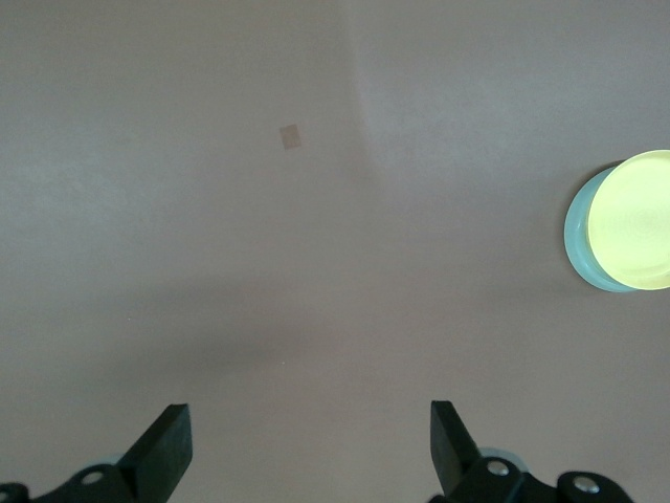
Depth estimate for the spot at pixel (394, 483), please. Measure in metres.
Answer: About 0.622 m.
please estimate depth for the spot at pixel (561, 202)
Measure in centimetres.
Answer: About 56.4 cm from the camera.
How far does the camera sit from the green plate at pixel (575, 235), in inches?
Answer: Estimated at 21.9 in.
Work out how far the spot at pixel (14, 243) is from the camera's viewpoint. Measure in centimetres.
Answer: The spot at pixel (14, 243) sits about 56.3 cm away.
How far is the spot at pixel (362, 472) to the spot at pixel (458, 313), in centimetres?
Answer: It's about 28.4 cm.
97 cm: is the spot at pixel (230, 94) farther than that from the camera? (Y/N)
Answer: N
